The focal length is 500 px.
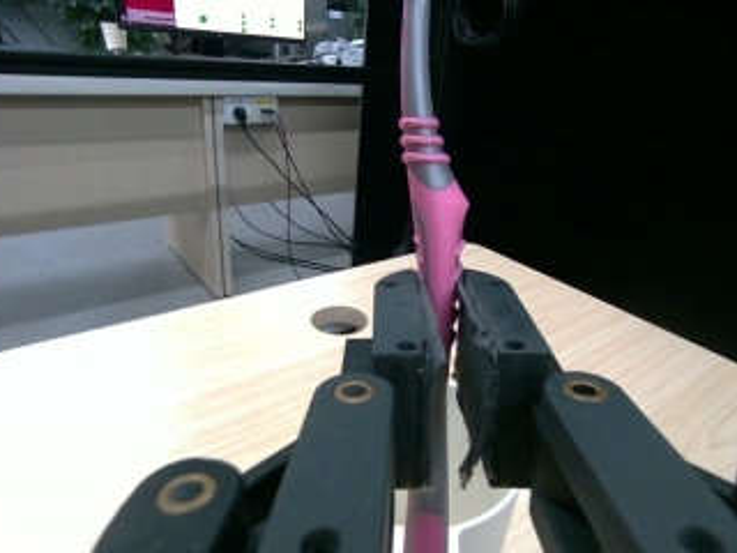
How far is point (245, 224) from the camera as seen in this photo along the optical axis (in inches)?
76.98

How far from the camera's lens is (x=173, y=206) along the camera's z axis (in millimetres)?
1618

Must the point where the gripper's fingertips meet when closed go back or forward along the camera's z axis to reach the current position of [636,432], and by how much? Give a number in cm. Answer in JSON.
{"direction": "back", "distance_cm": 5.3}

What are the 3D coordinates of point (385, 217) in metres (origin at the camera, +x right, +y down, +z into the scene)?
(0.054, -0.175, 1.488)

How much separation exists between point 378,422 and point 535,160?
3.102 feet

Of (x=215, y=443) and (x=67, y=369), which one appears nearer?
(x=215, y=443)

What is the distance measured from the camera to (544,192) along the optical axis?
91.8cm

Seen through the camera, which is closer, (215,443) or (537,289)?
(215,443)

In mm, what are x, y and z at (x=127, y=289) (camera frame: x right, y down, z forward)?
(-874, 46, 1875)

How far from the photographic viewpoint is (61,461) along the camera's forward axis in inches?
11.18

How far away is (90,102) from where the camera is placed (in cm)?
136.7

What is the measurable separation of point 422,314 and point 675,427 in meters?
0.337

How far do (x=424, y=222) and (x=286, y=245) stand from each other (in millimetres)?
1951

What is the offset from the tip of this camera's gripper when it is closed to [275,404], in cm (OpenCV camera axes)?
(-7.8, 7.8, 22.5)

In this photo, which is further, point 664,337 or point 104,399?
point 664,337

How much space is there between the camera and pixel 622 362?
1.330ft

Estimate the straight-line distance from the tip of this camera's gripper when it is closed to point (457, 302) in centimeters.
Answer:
1.2

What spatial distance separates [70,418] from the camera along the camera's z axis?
31.5cm

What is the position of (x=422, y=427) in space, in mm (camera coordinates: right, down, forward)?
(9, 24, 78)

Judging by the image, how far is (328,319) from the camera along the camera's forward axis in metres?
0.462

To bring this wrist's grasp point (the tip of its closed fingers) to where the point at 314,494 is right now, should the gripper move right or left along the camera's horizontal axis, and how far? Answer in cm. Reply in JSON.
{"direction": "left", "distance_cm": 2.2}

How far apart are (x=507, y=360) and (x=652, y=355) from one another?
416mm

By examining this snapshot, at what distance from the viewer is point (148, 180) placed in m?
1.537

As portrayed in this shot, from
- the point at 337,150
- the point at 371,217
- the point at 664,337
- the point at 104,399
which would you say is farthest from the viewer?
the point at 337,150

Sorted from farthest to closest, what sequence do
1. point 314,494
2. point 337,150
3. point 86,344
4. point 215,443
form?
point 337,150, point 86,344, point 215,443, point 314,494

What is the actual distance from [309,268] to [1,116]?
102.1 centimetres
